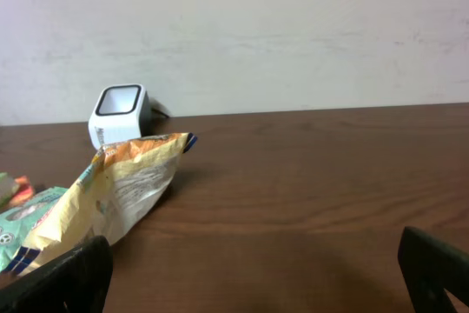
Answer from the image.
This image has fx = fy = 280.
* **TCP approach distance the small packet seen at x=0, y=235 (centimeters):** 15.5
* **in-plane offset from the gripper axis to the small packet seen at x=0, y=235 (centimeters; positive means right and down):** -25.9, 12.4
